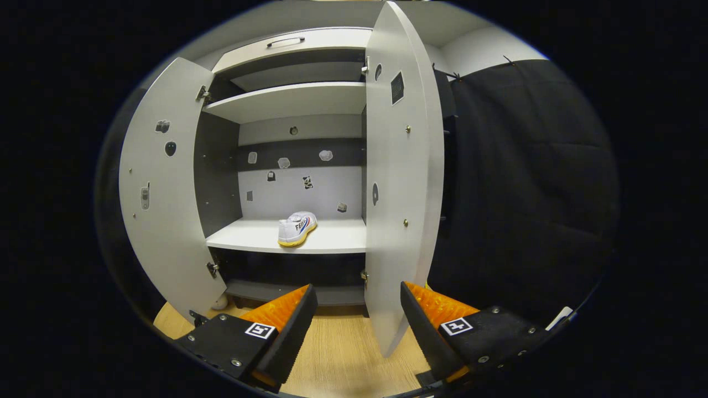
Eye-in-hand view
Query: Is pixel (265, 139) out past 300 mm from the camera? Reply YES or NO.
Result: YES
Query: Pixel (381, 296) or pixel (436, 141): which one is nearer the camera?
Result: Pixel (436, 141)
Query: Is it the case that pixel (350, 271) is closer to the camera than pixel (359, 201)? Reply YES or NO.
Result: YES
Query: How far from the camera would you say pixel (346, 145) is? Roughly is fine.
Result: 635 mm
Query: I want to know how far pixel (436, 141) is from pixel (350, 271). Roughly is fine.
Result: 594 mm
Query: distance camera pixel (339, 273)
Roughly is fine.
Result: 585 mm
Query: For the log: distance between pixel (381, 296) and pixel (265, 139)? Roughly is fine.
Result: 699 mm
